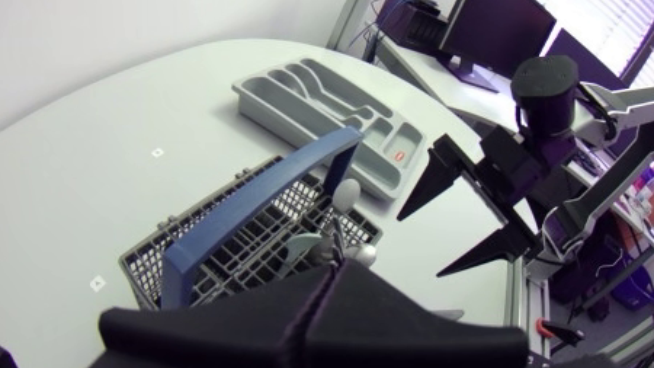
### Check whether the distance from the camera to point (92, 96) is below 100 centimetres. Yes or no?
yes

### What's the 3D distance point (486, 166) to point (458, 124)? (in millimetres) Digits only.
749

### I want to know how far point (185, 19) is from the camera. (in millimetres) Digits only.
682

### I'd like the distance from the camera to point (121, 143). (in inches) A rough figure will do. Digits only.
18

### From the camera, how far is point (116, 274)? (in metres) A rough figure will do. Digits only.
0.32

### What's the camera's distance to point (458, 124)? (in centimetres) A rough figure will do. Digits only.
97

